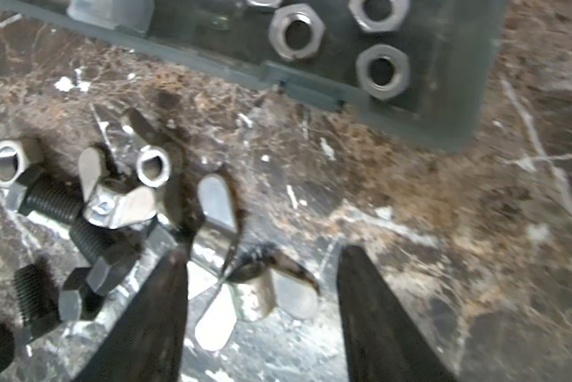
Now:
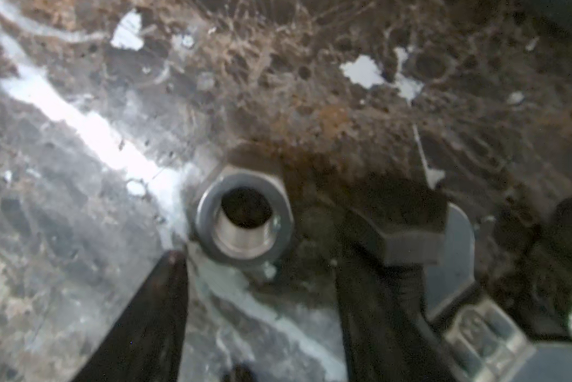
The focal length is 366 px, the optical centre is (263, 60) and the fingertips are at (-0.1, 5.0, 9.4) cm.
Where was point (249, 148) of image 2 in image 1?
[23, 135]
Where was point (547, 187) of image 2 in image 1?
[156, 116]
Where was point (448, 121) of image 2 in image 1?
[104, 96]
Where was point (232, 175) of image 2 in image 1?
[1, 147]
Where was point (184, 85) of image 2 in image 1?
out of view
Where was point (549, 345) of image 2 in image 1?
[133, 192]
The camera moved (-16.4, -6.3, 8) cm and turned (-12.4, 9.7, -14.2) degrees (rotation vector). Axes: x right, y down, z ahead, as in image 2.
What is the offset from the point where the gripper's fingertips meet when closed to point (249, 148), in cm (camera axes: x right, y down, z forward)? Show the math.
Same point in image 1: (23, 135)
Lens distortion: small
With the camera's turn undone = (23, 135) rotated by (12.4, -9.7, 14.2) degrees = (-79, -17)
Disparity in x = -79 - 249 = -328 px
Pixels from centre = -79 - 263 = -342 px
Depth = (focal length × move right - pixels from centre × move ahead) / disparity = (366 × (-16.4) - (-342) × 8) / (-328) = (-6002.4 - (-2736)) / (-328) = -3266.4 / (-328) = 10.0 cm
Right of the camera ≈ -0.4 cm
Down from the camera ≈ 2.2 cm
Offset = (right, down, depth) - fingertips = (-0.4, 2.2, 10.0) - (-0.1, 5.0, 9.4) = (-0.3, -2.8, 0.6) cm
If I closed now, would that point be between the fingertips? no
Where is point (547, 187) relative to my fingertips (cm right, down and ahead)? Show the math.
Same point in image 1: (156, 116)
Lens distortion: small
With the camera's turn undone = (156, 116) rotated by (12.4, -9.7, 14.2) degrees = (84, 0)
Disparity in x = 84 - 547 = -463 px
Pixels from centre = 84 - 263 = -179 px
Depth = (focal length × move right - pixels from centre × move ahead) / disparity = (366 × (-16.4) - (-179) × 8) / (-463) = (-6002.4 - (-1432)) / (-463) = -4570.4 / (-463) = 9.9 cm
Right of the camera ≈ 7.7 cm
Down from the camera ≈ 3.2 cm
Offset = (right, down, depth) - fingertips = (7.7, 3.2, 9.9) - (-0.1, 5.0, 9.4) = (7.8, -1.8, 0.5) cm
If I closed now, would that point be between the fingertips? no
